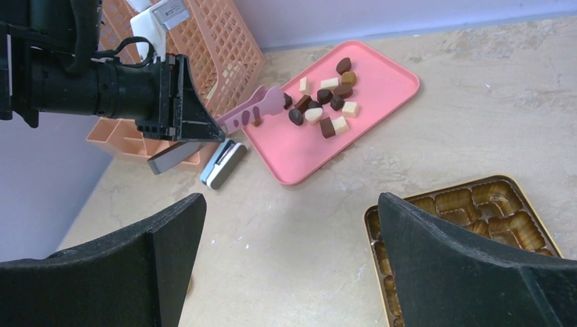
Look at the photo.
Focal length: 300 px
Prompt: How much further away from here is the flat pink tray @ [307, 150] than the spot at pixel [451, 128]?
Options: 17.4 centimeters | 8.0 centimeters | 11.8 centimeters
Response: 8.0 centimeters

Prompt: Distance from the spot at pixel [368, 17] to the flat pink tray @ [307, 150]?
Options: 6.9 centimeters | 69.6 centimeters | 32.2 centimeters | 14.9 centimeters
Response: 32.2 centimeters

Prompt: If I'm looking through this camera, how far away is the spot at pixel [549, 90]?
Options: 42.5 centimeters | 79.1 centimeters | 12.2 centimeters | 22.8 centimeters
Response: 42.5 centimeters

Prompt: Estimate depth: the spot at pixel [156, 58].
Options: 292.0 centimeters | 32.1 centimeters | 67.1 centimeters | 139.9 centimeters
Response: 32.1 centimeters

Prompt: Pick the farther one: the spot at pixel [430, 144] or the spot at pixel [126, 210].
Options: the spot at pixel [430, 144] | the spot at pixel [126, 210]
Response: the spot at pixel [126, 210]

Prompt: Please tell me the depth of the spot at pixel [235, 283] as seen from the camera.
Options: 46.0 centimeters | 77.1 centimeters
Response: 46.0 centimeters

